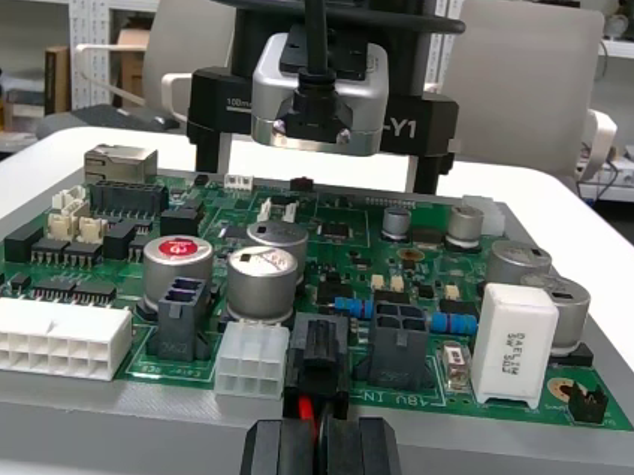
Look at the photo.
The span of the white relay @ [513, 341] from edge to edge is 1.6 centimeters.
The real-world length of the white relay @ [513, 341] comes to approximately 2.6 centimeters.
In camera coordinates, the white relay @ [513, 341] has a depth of 12.7 centimeters.
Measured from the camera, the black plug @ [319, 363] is 12.3 centimeters away.
